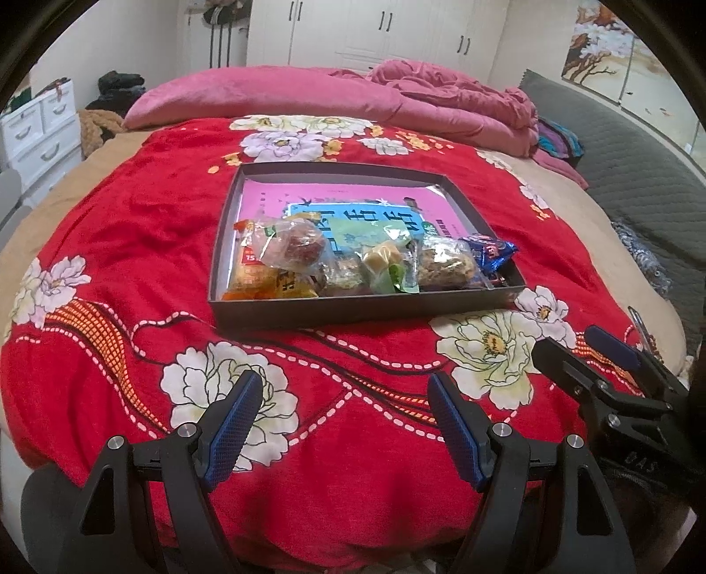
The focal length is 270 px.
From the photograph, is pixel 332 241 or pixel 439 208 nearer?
pixel 332 241

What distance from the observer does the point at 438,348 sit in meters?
0.220

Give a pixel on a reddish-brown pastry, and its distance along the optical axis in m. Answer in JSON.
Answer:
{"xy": [296, 250], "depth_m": 0.193}

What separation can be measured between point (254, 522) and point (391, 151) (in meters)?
0.521

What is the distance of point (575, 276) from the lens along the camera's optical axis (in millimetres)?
336

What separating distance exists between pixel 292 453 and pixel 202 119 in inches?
27.32

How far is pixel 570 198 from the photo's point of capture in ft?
2.284

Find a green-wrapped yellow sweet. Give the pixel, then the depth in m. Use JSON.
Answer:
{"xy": [384, 265], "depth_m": 0.209}

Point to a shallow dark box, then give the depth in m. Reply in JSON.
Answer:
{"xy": [247, 305], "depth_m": 0.184}

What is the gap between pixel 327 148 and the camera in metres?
0.402

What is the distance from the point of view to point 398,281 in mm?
215

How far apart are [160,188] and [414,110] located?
2.166 feet

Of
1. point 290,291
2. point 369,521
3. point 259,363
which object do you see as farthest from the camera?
point 290,291

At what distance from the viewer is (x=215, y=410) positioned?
0.083 metres

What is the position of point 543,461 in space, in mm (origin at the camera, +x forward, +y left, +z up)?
(59, -62, -51)

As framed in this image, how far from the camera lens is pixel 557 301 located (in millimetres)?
271

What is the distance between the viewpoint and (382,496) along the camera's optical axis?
14.4cm

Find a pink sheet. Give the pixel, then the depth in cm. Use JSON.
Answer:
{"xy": [344, 194], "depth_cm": 33.8}

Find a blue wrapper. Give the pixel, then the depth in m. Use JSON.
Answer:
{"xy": [488, 254], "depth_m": 0.252}

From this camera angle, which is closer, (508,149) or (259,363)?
(259,363)

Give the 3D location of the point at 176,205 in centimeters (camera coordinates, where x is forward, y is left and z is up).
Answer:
(26.7, 20.7, 11.7)

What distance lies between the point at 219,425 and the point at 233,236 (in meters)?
0.225
